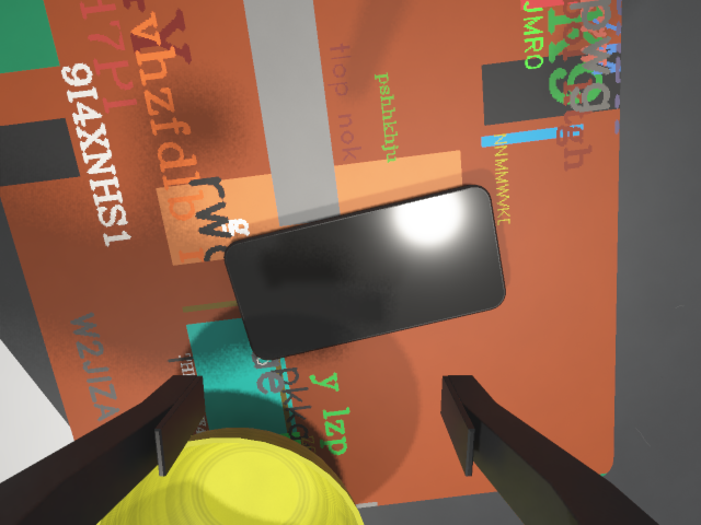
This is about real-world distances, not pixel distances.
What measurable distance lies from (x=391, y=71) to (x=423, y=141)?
4.1cm

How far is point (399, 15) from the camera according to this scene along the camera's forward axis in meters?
0.204

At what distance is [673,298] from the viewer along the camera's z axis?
24.0 cm

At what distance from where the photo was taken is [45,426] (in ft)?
3.851

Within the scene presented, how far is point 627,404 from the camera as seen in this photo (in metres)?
0.254

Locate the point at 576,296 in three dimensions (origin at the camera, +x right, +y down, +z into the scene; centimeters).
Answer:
(13.9, 2.1, 23.8)

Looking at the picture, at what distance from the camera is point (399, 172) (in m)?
0.220

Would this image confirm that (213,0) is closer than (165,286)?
Yes

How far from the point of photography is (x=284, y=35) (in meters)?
0.205

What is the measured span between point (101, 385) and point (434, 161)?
0.246 metres

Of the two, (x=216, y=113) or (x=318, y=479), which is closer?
(x=216, y=113)

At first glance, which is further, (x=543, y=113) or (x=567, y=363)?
(x=567, y=363)

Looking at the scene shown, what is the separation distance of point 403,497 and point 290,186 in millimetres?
220

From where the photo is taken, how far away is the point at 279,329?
9.03 inches

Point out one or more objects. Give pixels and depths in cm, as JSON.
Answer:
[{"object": "bowl", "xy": [240, 486], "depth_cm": 25.5}, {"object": "phone", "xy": [368, 272], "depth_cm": 22.3}]

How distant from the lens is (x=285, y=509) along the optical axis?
260 millimetres

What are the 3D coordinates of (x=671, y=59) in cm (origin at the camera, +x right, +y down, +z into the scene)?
(17.6, -11.1, 21.2)

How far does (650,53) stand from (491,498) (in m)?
0.290
